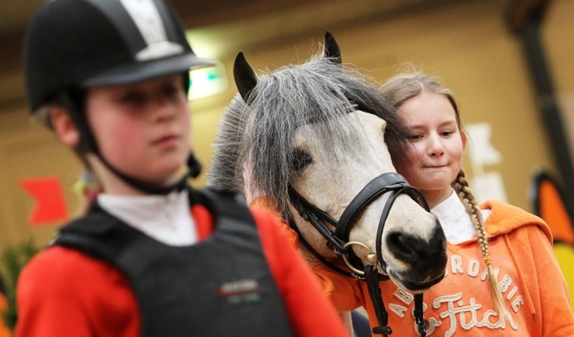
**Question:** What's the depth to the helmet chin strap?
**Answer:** 1.67m.

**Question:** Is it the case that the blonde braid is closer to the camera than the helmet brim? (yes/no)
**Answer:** No.

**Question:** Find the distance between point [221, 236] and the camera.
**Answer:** 1.70m.

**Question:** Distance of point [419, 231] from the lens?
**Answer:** 2.05m.

